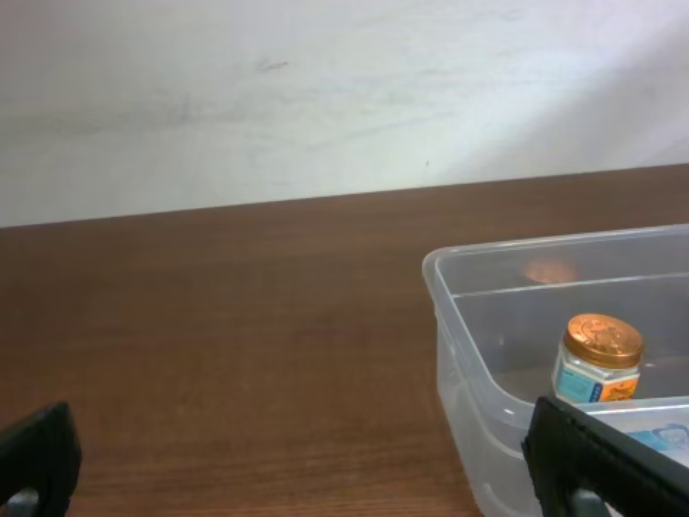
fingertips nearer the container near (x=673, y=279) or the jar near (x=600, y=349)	the jar
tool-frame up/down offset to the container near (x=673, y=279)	6.7 cm down
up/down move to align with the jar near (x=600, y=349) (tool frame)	8.8 cm down
